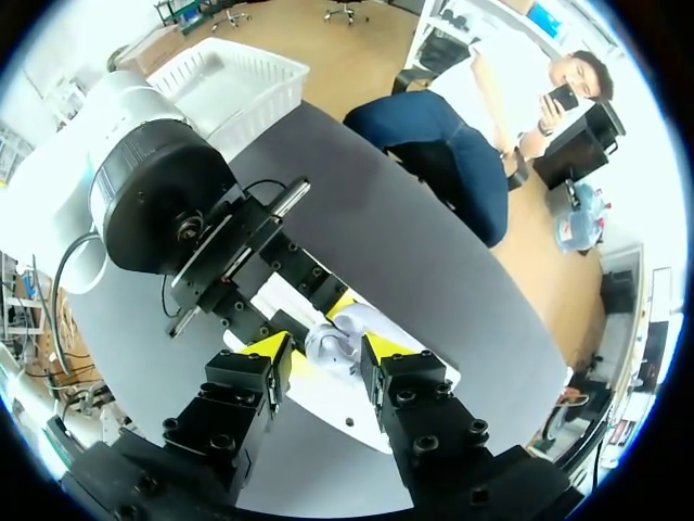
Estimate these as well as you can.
The camera is separated from the surface at (510,212) by 1168 millimeters.
Along the camera's viewing axis, the surface at (169,131) is 62 millimeters out.
The surface at (397,409) lies at roughly 67 millimeters from the camera.
